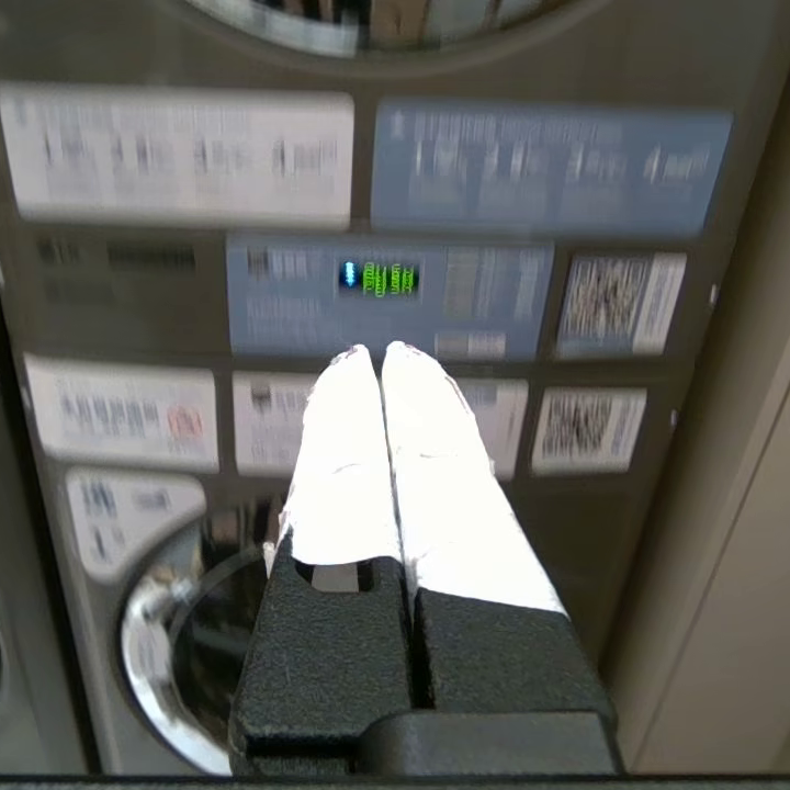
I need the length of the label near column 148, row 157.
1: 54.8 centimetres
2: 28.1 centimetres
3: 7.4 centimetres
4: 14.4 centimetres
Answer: 2
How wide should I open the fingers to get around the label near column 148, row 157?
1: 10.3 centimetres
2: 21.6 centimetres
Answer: 1
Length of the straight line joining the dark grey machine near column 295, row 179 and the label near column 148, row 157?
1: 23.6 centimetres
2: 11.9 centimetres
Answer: 2
